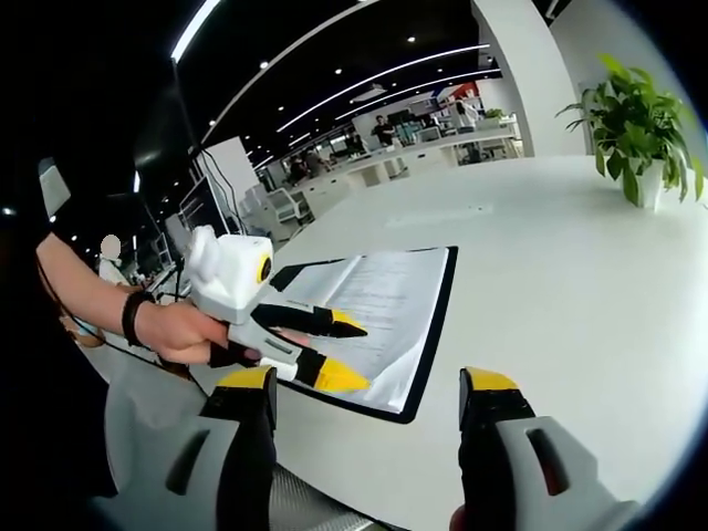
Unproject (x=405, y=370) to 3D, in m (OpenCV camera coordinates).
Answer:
(0.044, 0.104, 0.227)

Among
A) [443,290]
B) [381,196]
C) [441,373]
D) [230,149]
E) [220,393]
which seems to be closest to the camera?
[220,393]

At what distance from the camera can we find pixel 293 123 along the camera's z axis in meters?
4.68

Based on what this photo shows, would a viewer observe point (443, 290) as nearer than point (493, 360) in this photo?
No

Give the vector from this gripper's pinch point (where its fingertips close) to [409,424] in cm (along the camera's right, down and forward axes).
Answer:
(4.0, 8.2, 5.6)

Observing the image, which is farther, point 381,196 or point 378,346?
point 381,196

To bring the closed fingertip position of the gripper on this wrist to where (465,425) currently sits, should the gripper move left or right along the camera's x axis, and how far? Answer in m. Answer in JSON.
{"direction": "right", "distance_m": 0.030}

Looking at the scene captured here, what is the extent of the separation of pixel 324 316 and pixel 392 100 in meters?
6.44

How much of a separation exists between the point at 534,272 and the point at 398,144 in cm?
347.5

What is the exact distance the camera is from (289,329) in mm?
239

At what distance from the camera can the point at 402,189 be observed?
0.91m

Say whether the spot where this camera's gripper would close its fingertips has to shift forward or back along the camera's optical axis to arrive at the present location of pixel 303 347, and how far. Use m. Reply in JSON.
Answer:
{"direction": "forward", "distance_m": 0.068}

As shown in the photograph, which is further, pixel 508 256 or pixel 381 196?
pixel 381 196

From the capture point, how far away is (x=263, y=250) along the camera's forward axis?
18.8 centimetres

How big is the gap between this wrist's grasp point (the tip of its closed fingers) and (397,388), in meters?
0.11

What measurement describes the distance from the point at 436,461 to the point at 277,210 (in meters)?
3.74

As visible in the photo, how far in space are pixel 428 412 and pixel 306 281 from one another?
0.39m

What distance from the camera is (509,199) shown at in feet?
1.59

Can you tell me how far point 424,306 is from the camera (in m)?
0.30

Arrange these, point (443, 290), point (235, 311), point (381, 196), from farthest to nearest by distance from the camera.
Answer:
1. point (381, 196)
2. point (443, 290)
3. point (235, 311)

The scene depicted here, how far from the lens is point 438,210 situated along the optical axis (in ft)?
1.92

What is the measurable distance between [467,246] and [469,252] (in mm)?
23

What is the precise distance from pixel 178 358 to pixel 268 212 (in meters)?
3.83

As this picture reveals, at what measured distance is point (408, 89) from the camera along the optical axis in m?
4.65

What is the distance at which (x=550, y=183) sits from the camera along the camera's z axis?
0.48 m

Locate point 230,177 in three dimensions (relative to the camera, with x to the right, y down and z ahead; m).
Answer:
(-2.603, -1.833, 3.803)

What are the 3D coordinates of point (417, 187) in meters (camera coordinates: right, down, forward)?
(0.215, -0.328, 0.864)
